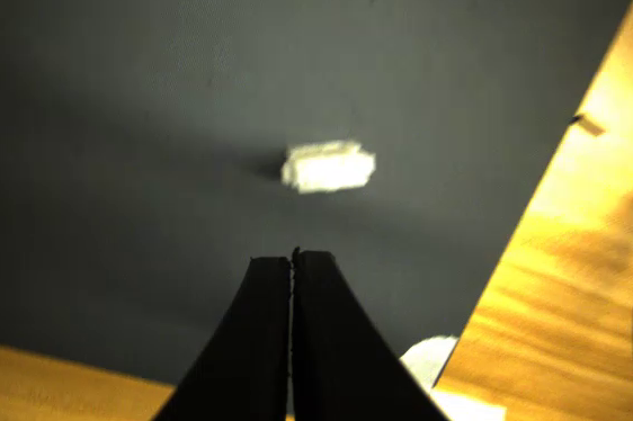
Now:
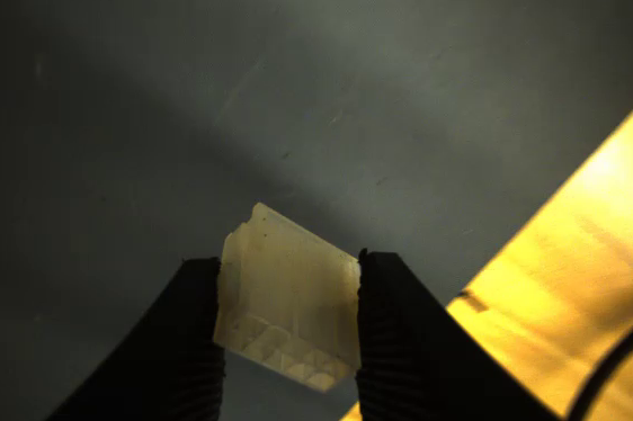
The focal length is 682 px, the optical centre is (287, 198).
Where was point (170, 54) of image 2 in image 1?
[198, 72]
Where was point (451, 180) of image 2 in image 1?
[442, 124]
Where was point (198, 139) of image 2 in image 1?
[233, 137]
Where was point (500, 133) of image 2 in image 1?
[468, 75]
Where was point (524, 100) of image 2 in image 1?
[478, 44]
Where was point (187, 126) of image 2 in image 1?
[222, 129]
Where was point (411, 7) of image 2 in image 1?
out of view
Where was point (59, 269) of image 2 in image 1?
[141, 285]
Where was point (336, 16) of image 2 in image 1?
[316, 12]
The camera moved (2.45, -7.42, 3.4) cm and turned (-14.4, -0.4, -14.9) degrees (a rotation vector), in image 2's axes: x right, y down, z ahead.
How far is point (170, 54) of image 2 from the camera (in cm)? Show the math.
Same point in image 1: (198, 72)
Lens distortion: small
With the camera's turn undone = (198, 72) rotated by (14.4, 0.4, 14.9) degrees = (257, -136)
Parallax in y = -136 - 54 = -190 px
Pixels from centre = -136 - 198 = -334 px
Depth = (focal length * move down - pixels from centre * move ahead) / parallax = (682 * (-7.42) - (-334) * 3.4) / (-190) = (-5060.44 - (-1135.6)) / (-190) = -3924.84 / (-190) = 20.7 cm
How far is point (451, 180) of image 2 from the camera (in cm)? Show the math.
Same point in image 1: (442, 124)
Lens distortion: small
With the camera's turn undone = (442, 124) rotated by (14.4, 0.4, 14.9) degrees = (493, -10)
Parallax in y = -10 - 180 = -190 px
Pixels from centre = -10 - 198 = -208 px
Depth = (focal length * move down - pixels from centre * move ahead) / parallax = (682 * (-7.42) - (-208) * 3.4) / (-190) = (-5060.44 - (-707.2)) / (-190) = -4353.24 / (-190) = 22.9 cm
